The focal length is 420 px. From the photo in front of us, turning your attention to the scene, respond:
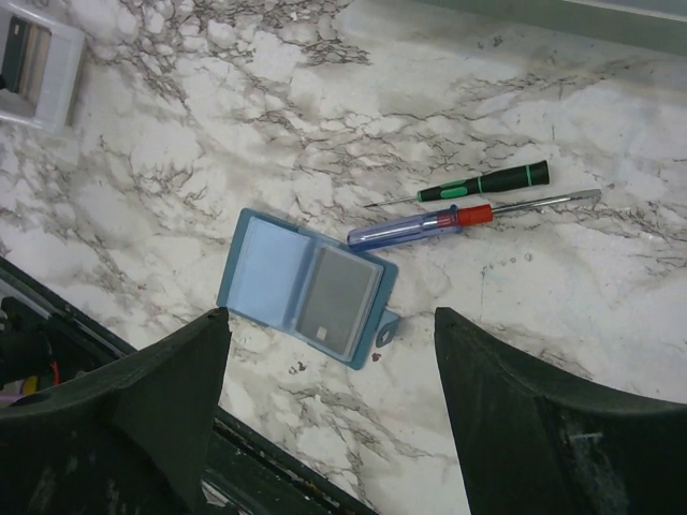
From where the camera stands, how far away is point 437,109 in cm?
34.0

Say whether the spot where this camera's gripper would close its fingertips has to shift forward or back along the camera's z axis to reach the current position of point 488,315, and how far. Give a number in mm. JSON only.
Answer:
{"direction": "forward", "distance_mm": 189}

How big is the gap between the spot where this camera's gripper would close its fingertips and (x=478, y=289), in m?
0.221

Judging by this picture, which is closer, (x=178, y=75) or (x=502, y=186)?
(x=502, y=186)

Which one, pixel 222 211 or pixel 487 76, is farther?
pixel 222 211

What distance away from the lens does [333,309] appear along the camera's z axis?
0.380 metres

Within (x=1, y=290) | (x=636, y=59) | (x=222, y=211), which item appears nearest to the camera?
(x=636, y=59)

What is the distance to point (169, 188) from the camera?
460 mm

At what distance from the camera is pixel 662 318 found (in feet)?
0.956

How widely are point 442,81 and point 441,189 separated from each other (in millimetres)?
88

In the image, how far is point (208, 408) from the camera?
0.411 feet

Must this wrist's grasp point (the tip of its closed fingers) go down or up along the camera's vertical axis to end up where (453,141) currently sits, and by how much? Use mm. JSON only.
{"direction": "up", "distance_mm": 115}

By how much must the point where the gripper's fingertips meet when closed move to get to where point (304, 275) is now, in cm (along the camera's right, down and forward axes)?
(-3.3, -0.6, 23.8)

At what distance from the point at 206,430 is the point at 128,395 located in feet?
0.164

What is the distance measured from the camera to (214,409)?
131mm

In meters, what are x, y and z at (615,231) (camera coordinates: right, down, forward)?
(0.193, -0.021, 0.299)

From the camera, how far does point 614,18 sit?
247mm

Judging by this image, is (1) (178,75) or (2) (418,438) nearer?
(2) (418,438)

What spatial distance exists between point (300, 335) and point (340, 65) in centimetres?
24.7

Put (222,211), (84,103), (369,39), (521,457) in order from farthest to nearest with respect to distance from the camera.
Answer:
1. (84,103)
2. (222,211)
3. (369,39)
4. (521,457)

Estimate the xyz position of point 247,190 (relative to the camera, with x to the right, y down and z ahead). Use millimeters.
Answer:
(-99, -70, 419)

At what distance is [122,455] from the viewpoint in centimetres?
7.8

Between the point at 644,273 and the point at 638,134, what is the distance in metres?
0.097

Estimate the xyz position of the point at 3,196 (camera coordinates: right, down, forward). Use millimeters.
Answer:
(-481, -89, 582)

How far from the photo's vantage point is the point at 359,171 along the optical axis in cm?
37.1

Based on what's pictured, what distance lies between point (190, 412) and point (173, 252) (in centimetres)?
38.8

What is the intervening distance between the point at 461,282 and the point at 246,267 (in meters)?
0.196
